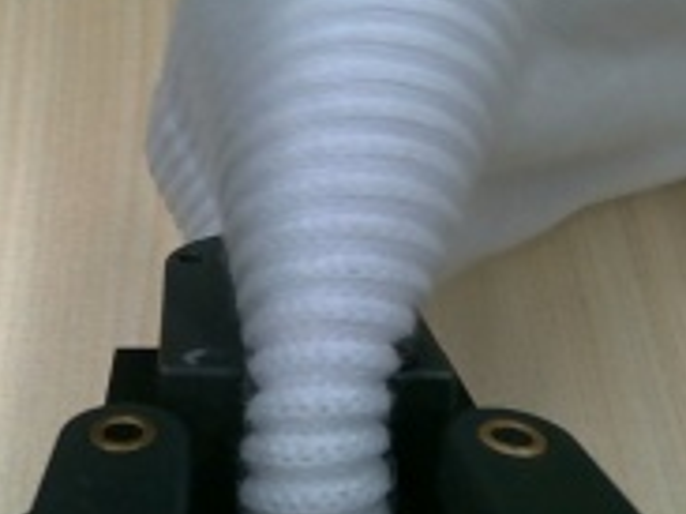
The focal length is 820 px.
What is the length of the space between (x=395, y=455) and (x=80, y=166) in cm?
10.3

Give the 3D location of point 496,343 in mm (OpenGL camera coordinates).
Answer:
(27, -16, -156)

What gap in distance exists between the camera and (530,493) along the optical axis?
0.067m

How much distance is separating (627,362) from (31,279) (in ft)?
0.359

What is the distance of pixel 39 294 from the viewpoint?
143mm

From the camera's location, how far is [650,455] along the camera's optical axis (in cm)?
15.1

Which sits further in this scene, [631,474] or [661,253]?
[661,253]

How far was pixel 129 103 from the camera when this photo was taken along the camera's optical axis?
0.165 meters

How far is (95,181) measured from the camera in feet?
0.512

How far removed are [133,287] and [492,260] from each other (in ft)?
0.225

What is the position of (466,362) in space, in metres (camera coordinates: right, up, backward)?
(0.021, -0.019, -0.153)

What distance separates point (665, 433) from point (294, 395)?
0.100m

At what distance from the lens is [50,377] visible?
136mm

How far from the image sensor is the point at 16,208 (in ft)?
0.493

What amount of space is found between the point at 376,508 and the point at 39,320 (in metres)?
0.087

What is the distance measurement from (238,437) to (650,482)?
0.313 ft

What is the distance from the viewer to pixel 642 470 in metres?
0.149

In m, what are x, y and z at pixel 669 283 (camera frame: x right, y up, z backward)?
(0.060, -0.005, -0.168)

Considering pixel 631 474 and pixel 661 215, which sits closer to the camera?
pixel 631 474

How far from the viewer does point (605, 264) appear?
168mm
